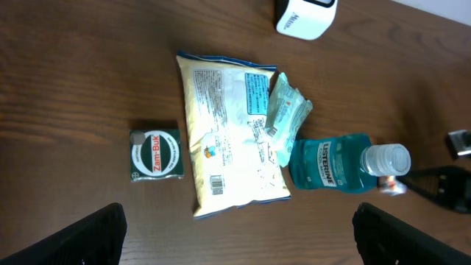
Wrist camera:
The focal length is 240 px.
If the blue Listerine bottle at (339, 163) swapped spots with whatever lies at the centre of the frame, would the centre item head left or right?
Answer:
Right.
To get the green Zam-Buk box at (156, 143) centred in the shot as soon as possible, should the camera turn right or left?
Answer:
Left.
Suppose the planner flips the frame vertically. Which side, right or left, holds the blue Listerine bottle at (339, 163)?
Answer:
Right.
